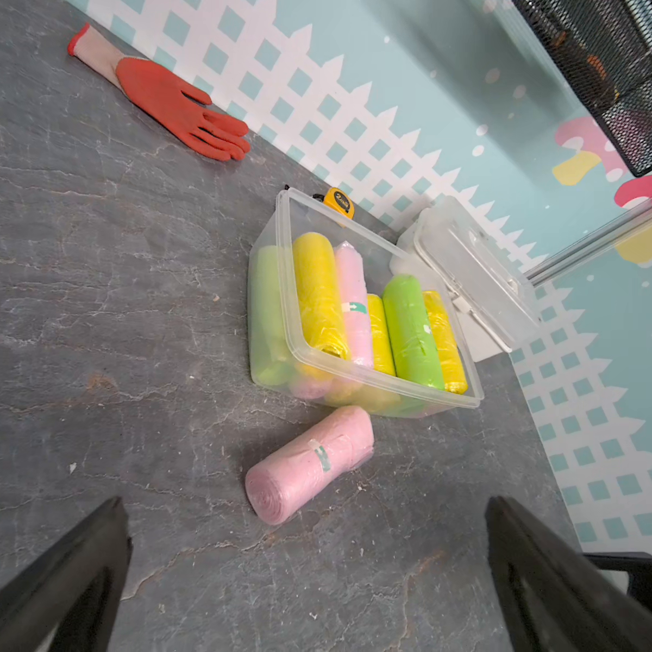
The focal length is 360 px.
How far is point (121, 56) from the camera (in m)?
0.457
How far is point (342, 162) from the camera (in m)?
0.680
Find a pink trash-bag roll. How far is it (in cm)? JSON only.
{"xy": [332, 446], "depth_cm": 32.2}
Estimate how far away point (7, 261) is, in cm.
27.4
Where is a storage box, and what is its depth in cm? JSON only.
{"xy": [296, 370], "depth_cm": 31.9}
